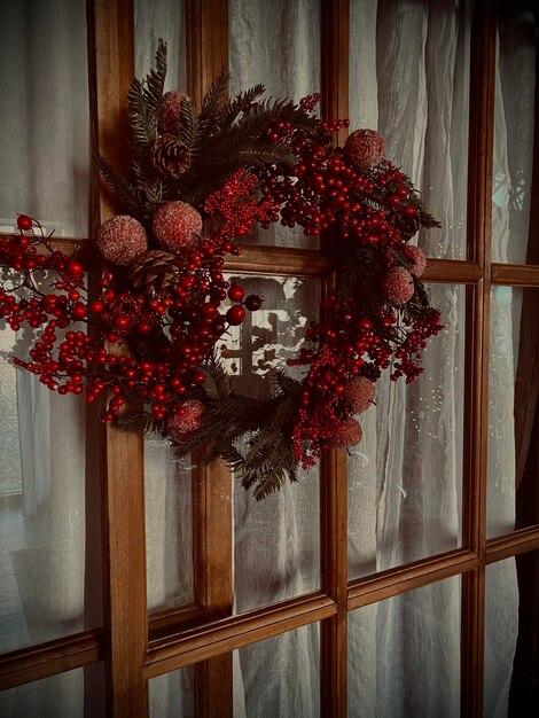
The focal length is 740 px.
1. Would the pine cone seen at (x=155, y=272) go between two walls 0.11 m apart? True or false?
true
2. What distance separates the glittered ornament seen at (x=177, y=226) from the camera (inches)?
33 in
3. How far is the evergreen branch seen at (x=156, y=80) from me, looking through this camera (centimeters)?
86 cm
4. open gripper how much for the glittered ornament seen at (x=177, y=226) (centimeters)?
6 cm
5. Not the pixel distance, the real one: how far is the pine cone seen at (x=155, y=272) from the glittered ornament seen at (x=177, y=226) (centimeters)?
6 cm
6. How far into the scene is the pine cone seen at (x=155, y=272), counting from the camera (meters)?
0.83 m
